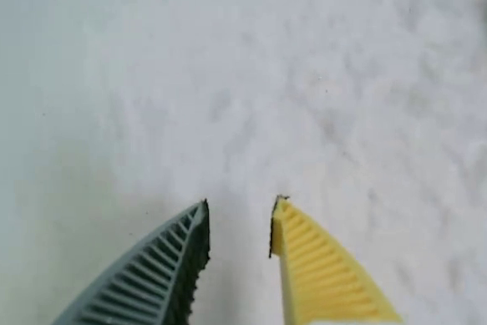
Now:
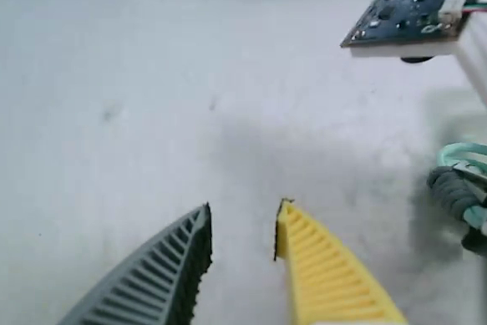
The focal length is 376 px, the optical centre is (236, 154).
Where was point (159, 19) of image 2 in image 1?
out of view
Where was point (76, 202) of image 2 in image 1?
[73, 71]
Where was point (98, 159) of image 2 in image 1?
[88, 18]
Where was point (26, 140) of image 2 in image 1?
[4, 10]
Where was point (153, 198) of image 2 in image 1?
[159, 54]
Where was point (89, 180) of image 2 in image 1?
[83, 43]
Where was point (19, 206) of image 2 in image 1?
[14, 85]
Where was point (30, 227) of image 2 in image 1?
[31, 105]
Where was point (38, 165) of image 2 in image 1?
[24, 35]
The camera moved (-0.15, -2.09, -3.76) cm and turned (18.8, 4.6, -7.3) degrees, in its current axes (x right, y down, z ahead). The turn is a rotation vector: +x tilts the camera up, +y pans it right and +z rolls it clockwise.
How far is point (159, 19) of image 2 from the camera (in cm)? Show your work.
Match in image 1: out of view, so can't triangulate
Depth ~ 38.4 cm
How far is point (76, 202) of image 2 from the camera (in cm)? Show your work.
Match in image 1: (73, 71)
Lens distortion: small
With the camera's turn undone = (73, 71) rotated by (-18.8, -4.6, 7.3) degrees = (45, 173)
Shift in x = 45 - 76 = -31 px
Pixels from centre = 45 - 236 = -191 px
Depth = (focal length * move right - pixels from centre * move ahead) / shift = (376 * (-0.15) - (-191) * (-3.76)) / (-31) = (-56.4 - 718.16) / (-31) = -774.56 / (-31) = 25.0 cm
